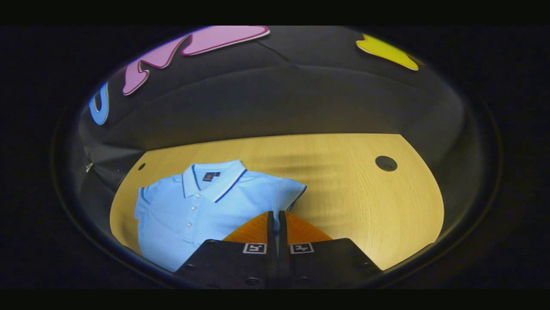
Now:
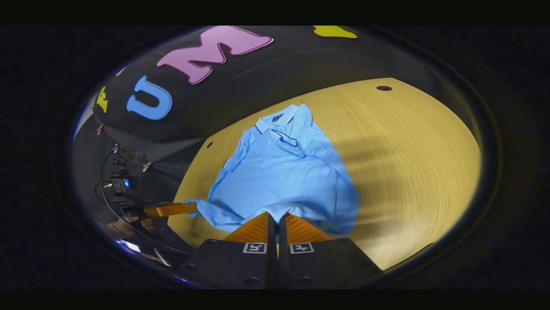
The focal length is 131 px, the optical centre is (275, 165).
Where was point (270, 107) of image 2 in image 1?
[216, 142]
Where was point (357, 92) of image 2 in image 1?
[349, 161]
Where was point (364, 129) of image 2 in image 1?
hidden
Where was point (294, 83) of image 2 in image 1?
[254, 117]
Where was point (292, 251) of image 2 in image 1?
on the gripper
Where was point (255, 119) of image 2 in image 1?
[189, 158]
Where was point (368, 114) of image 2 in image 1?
[349, 223]
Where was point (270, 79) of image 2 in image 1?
[221, 103]
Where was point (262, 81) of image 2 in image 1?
[208, 104]
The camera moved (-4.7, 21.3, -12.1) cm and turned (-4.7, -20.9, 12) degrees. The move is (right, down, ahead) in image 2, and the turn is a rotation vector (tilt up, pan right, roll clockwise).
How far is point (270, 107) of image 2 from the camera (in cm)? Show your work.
In image 1: (216, 142)
Lens distortion: too large to triangulate
Estimated depth ≈ 53.9 cm
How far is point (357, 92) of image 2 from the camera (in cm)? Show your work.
In image 1: (349, 161)
Lens distortion: too large to triangulate
Estimated depth ≈ 29.8 cm
